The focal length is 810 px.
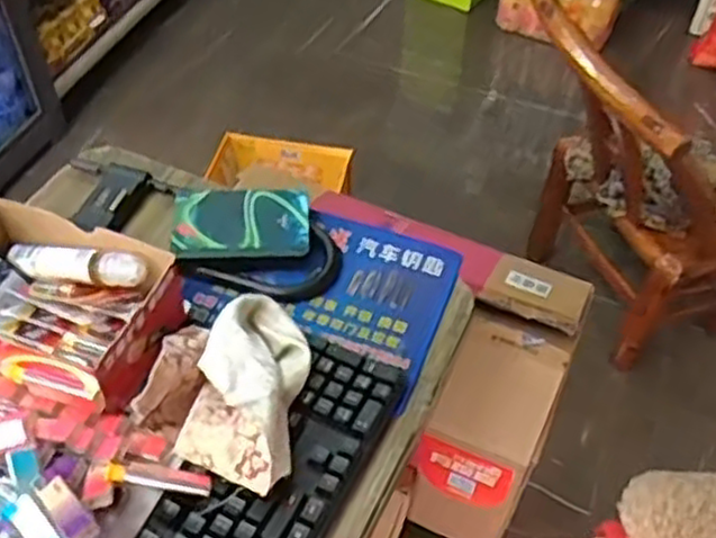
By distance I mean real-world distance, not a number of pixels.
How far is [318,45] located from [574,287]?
52.08 inches

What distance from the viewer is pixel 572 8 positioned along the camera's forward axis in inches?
83.33

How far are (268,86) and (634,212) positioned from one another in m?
1.104

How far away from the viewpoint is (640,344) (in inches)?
60.38

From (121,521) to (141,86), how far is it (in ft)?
5.273

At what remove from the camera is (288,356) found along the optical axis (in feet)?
2.311

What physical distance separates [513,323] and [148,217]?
45.3 cm

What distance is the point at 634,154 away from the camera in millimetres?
1312

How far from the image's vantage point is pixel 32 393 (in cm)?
65.7

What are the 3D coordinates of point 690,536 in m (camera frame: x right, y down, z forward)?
(0.155, 0.125, 0.377)

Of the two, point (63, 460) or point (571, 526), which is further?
point (571, 526)

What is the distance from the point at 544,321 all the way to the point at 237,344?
18.71 inches

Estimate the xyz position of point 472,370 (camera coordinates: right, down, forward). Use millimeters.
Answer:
(139, 124, 982)

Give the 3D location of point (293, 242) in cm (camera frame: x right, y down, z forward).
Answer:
(-6.4, -2.6, 80.9)

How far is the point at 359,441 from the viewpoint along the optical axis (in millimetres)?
680

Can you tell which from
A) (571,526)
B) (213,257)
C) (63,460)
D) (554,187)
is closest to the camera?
(63,460)

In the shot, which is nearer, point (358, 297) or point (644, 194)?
point (358, 297)

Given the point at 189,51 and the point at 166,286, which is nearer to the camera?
the point at 166,286

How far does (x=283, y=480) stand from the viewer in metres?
0.647

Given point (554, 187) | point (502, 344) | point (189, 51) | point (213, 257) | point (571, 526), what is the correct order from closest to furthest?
point (213, 257) → point (502, 344) → point (571, 526) → point (554, 187) → point (189, 51)

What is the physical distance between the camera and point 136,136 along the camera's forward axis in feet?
6.794

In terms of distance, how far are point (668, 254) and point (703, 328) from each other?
0.275 m

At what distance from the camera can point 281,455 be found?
643mm
